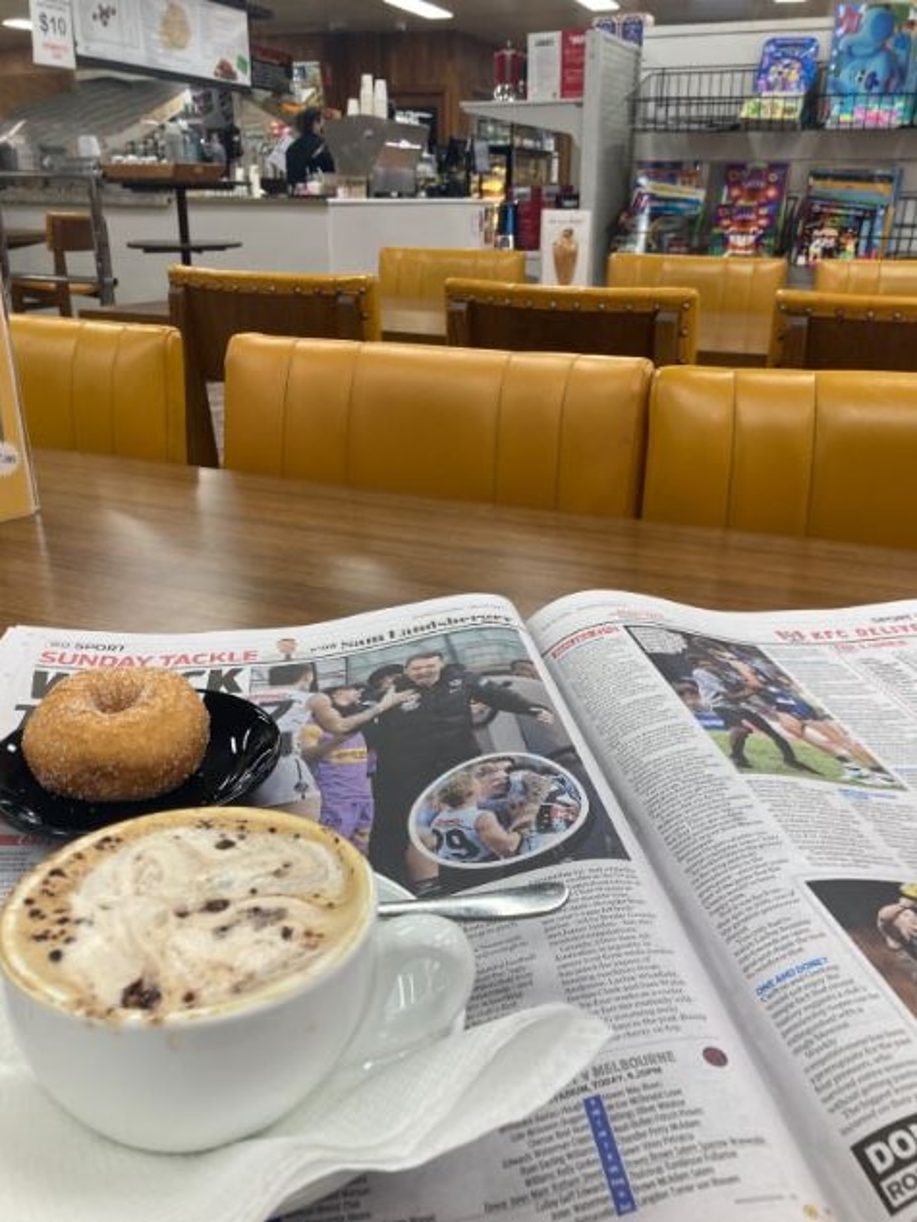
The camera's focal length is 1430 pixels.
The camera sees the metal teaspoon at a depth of 0.556 metres.
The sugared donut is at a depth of 0.624 metres.
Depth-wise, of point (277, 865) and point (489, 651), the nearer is point (277, 865).
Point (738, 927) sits 0.583 metres from the camera.
